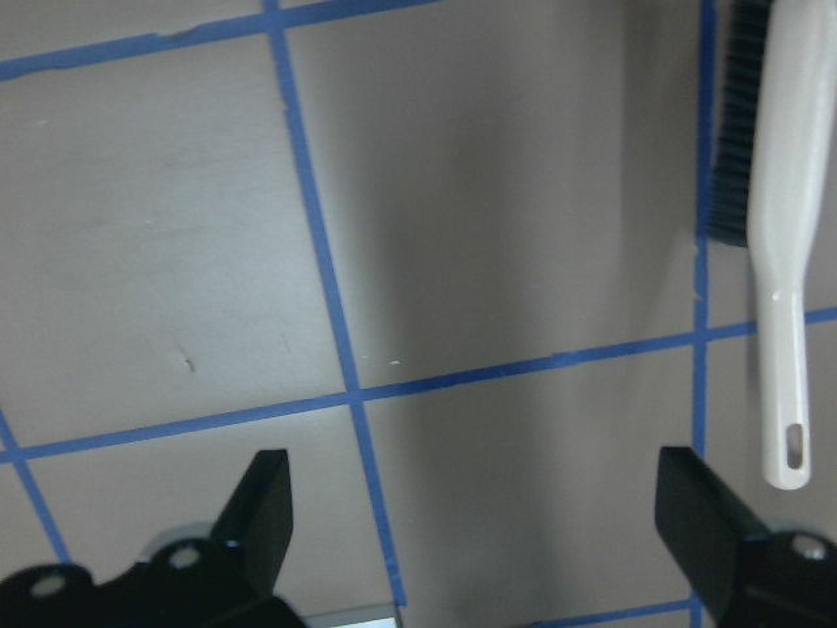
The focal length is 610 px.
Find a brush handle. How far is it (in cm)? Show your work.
Location: (794, 118)
Edge pixels: (748, 240), (811, 244)
Apparent size = sqrt((811 - 748)**2 + (244 - 240)**2) = 63 px
Physical size ~ 3.4 cm
Distance from the camera = focal length * physical size / apparent size = 610 * 3.4 / 63 = 32.9 cm
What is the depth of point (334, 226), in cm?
37.7
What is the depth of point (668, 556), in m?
0.49
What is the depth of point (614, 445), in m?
0.45
